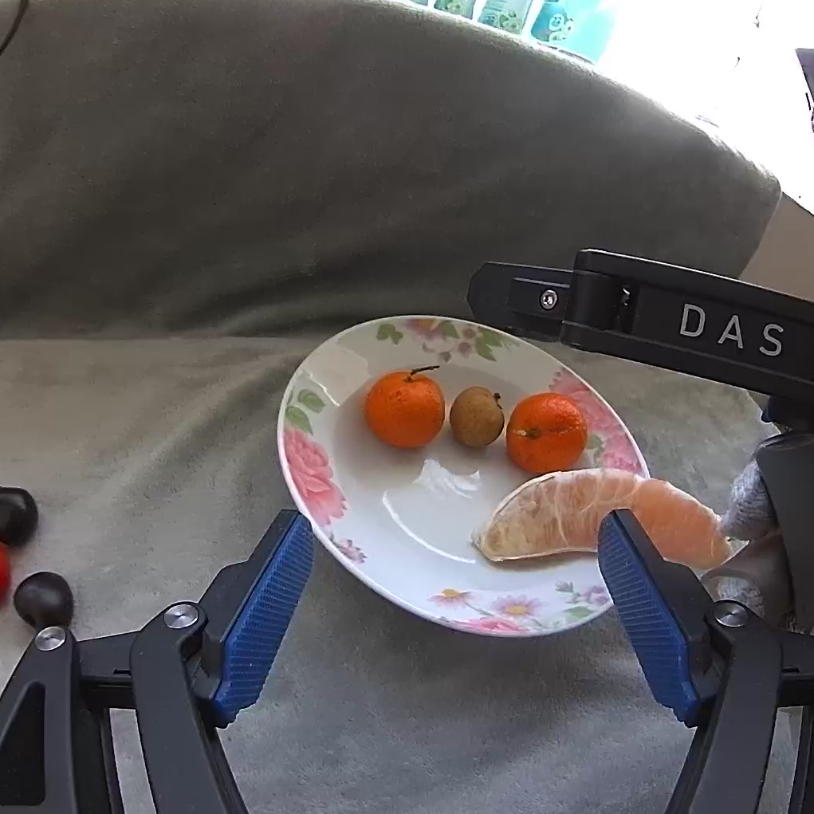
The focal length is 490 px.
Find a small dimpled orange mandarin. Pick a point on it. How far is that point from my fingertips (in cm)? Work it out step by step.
Where the fingertips would meet: pixel (456, 516), depth ≈ 13.1 cm
Small dimpled orange mandarin: pixel (406, 403), depth ≈ 21.7 cm
Ahead = object depth − fingertip depth = 21.7 − 13.1 = 8.6 cm
Right of the fingertips ≈ -2.2 cm
Down from the fingertips ≈ -2.9 cm
Distance = √(ahead² + right² + down²) = √(8.6² + (-2.2)² + (-2.9)²) = 9.3 cm
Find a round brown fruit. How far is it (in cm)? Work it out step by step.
Pixel: (476, 417)
Edges: (469, 387), (483, 447)
Span in pixels = √((483 − 469)² + (447 − 387)²) = 62 px
True span ≈ 3.1 cm
Depth = focal length × true span / span in pixels = 490 × 3.1 / 62 = 24.5 cm
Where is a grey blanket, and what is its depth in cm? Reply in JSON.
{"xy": [197, 176], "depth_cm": 21.4}
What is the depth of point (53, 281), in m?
0.210
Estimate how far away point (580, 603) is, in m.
0.175
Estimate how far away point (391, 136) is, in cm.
24.0
